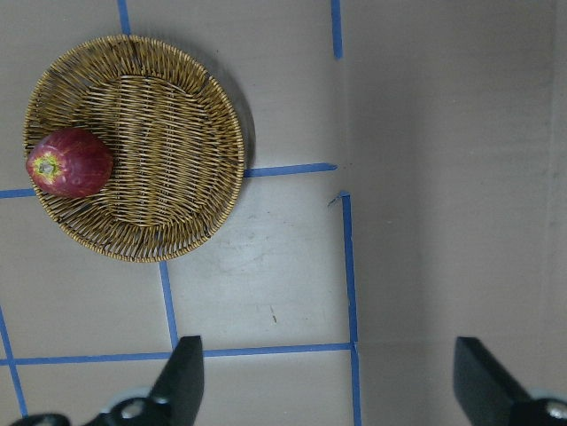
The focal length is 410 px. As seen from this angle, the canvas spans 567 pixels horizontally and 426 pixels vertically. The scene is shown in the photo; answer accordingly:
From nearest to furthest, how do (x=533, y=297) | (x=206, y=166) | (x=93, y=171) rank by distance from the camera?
(x=93, y=171) → (x=206, y=166) → (x=533, y=297)

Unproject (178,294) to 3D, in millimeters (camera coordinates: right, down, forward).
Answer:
(-146, 105, 536)

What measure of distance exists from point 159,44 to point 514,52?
0.382m

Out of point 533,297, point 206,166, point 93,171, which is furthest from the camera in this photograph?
point 533,297

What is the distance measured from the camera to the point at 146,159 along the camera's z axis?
0.488m

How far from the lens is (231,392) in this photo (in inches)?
22.26

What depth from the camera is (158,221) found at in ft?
1.657

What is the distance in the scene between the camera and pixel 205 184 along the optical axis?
0.492 m

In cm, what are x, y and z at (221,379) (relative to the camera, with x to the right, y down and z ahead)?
(-9.4, 22.6, 56.2)

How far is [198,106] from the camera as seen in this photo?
18.58 inches

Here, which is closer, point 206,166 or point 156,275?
point 206,166

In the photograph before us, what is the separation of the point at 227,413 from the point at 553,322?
0.448 m

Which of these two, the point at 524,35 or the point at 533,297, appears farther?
the point at 533,297

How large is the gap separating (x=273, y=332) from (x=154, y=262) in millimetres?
178

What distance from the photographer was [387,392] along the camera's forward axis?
0.553m

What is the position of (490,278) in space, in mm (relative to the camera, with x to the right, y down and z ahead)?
(248, 81, 515)

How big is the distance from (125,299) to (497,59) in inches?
20.97

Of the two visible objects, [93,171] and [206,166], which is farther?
[206,166]

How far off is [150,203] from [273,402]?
12.36 inches

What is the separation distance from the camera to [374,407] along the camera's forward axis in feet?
1.834

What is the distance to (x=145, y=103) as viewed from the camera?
0.474 meters

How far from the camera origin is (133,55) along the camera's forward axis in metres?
0.447

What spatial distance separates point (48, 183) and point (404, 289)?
42.6cm
